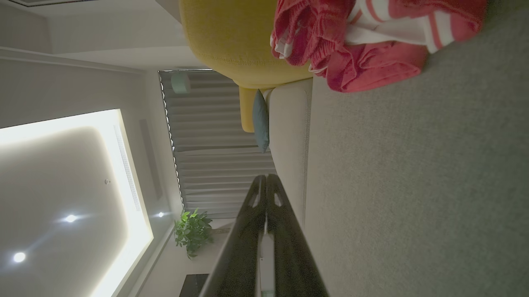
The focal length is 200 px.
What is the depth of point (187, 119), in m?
3.812
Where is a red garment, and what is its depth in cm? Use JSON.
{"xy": [362, 67], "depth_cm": 18.6}
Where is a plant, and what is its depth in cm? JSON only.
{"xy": [191, 227], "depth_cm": 357.5}
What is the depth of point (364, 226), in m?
0.210
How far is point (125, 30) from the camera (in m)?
1.601
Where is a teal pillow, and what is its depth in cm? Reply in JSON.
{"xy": [259, 114], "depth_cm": 178.6}
